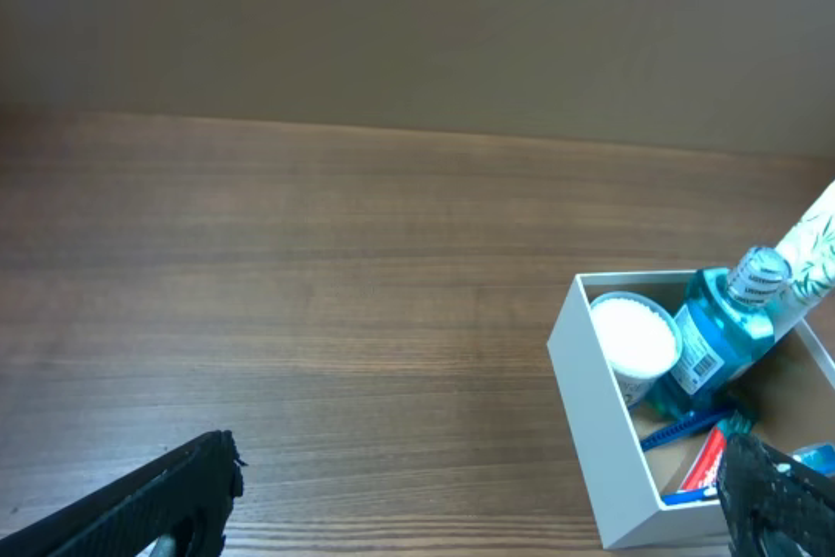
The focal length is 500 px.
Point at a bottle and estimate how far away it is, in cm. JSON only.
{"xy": [721, 317], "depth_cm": 36.7}
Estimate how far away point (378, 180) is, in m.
0.61
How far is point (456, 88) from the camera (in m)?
0.64
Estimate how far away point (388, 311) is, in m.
0.48
